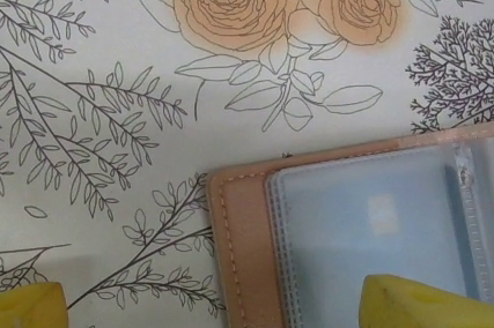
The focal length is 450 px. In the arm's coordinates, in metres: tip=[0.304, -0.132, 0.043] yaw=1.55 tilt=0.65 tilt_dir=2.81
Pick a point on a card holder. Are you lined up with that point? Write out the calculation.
Card holder: pixel (462, 210)
Going straight down, the gripper lands at: (188, 280)
Gap right in the picture: about 0.088 m
Gap up in the picture: about 0.017 m
Picture right, in the arm's axes = (cos(yaw), sin(yaw)) = (cos(1.55), sin(1.55)) = (0.021, 1.000)
Picture up, in the arm's axes = (-sin(yaw), cos(yaw)) = (-1.000, 0.021)
Move = gap right * picture right + gap up * picture up = 0.088 * (0.021, 1.000) + 0.017 * (-1.000, 0.021) = (-0.015, 0.088) m
New position = tip + move = (0.304, -0.132) + (-0.015, 0.088) = (0.289, -0.044) m
Length of the move = sqrt((-0.015)^2 + 0.088^2) = 0.089 m
Lined up (within 0.02 m)? 0.089 >= 0.02, so no
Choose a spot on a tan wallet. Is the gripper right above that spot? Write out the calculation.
Tan wallet: pixel (238, 202)
Going straight down, the gripper lands at: (188, 280)
Gap right in the picture: about 0.015 m
Gap up in the picture: about 0.020 m
Picture right, in the arm's axes = (cos(yaw), sin(yaw)) = (cos(1.55), sin(1.55)) = (0.021, 1.000)
Picture up, in the arm's axes = (-sin(yaw), cos(yaw)) = (-1.000, 0.021)
Move = gap right * picture right + gap up * picture up = 0.015 * (0.021, 1.000) + 0.020 * (-1.000, 0.021) = (-0.020, 0.015) m
New position = tip + move = (0.304, -0.132) + (-0.020, 0.015) = (0.284, -0.117) m
Length of the move = sqrt((-0.020)^2 + 0.015^2) = 0.025 m
Lined up (within 0.02 m)? 0.025 >= 0.02, so no
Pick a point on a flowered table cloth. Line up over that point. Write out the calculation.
Flowered table cloth: pixel (68, 37)
Going straight down, the gripper lands at: (188, 280)
Gap right in the picture: about -0.032 m
Gap up in the picture: about 0.065 m
Picture right, in the arm's axes = (cos(yaw), sin(yaw)) = (cos(1.55), sin(1.55)) = (0.021, 1.000)
Picture up, in the arm's axes = (-sin(yaw), cos(yaw)) = (-1.000, 0.021)
Move = gap right * picture right + gap up * picture up = -0.032 * (0.021, 1.000) + 0.065 * (-1.000, 0.021) = (-0.066, -0.031) m
New position = tip + move = (0.304, -0.132) + (-0.066, -0.031) = (0.238, -0.163) m
Length of the move = sqrt((-0.066)^2 + (-0.031)^2) = 0.073 m
Lined up before the move (within 0.02 m)? 0.073 >= 0.02, so no
